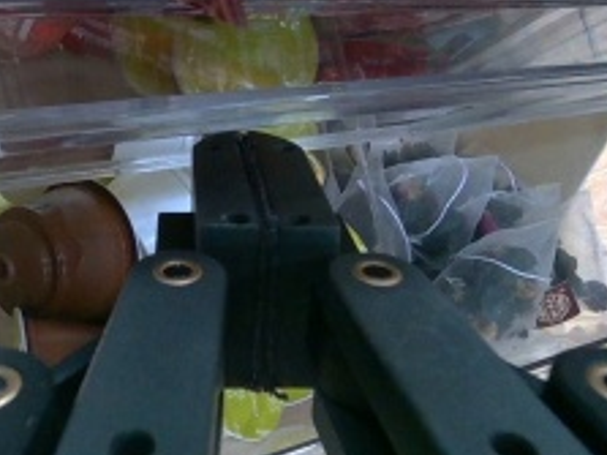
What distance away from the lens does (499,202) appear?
27.1 centimetres

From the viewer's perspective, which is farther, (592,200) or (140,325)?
(592,200)

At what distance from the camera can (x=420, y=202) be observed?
246 millimetres

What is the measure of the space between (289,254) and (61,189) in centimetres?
12.5

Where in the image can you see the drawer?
[336,121]

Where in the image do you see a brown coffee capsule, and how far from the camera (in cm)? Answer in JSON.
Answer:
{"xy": [61, 249], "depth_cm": 17.2}

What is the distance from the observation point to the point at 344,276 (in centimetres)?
8.1

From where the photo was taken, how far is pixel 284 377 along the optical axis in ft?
0.309

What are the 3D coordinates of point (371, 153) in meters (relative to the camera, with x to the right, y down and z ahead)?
(0.026, -0.030, 0.244)

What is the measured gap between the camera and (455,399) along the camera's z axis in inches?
2.38

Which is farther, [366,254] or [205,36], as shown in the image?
[205,36]

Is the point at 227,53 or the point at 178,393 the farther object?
the point at 227,53

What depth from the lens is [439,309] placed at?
7.5 centimetres

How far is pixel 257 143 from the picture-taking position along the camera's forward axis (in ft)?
0.404

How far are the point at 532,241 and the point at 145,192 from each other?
0.513 ft

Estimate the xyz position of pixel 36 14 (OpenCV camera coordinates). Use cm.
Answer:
(-3.2, -2.6, 6.6)

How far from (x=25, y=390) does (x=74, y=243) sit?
0.414ft

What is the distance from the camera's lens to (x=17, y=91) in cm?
15.0
